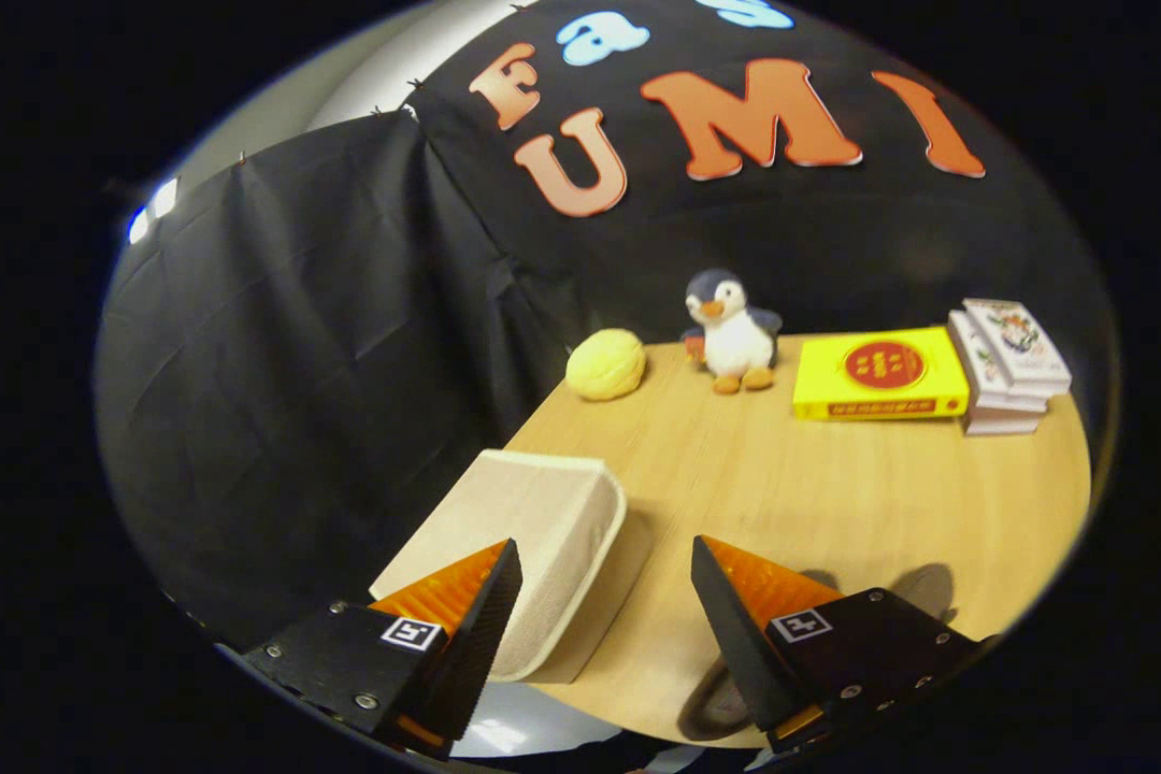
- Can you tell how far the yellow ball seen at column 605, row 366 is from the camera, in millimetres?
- It's roughly 710 millimetres from the lens.
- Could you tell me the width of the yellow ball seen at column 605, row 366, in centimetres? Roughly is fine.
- The yellow ball seen at column 605, row 366: about 17 centimetres.
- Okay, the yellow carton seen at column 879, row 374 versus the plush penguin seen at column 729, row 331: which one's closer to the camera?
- Looks like the yellow carton.
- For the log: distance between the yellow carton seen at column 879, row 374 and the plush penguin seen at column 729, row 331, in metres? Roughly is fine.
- I get 0.28 metres.
